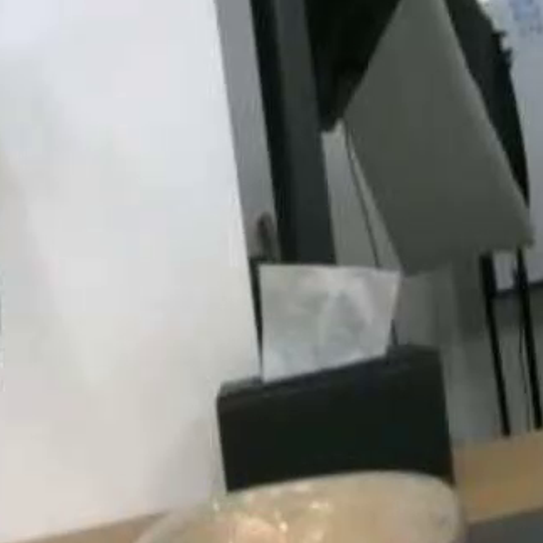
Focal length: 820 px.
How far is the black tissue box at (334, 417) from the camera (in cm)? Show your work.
Physical size ≈ 19.3 cm
Edge pixels: (219, 422), (446, 413)
Apparent size = √((446 - 219)² + (422 - 413)²) = 227 px
Distance = focal length × physical size / apparent size = 820 × 19.3 / 227 = 69.7 cm
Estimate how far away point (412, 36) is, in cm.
194.4
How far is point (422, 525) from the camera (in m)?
0.364
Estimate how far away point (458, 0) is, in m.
1.901
